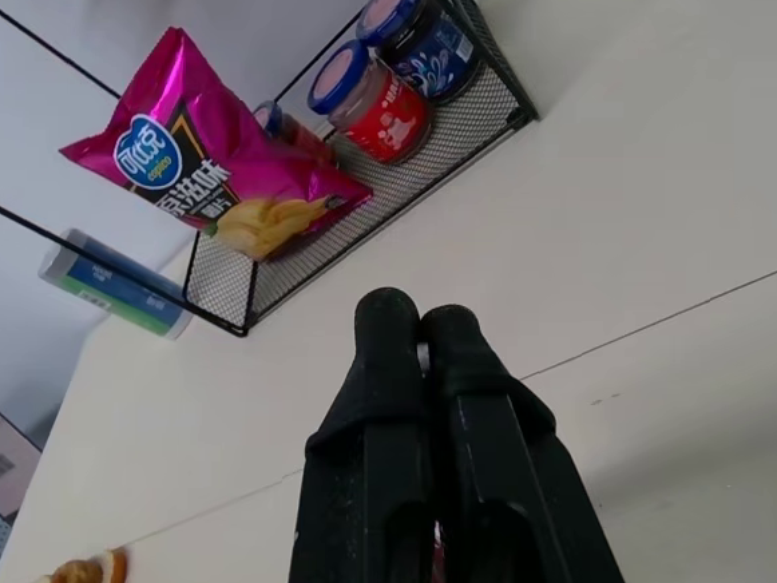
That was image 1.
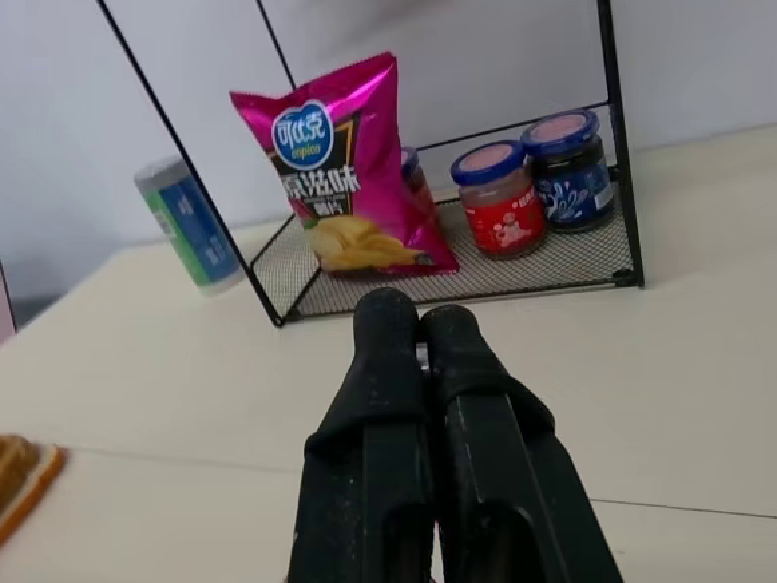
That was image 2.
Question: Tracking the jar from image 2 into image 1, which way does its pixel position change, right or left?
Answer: left

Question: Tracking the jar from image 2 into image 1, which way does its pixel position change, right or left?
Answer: left

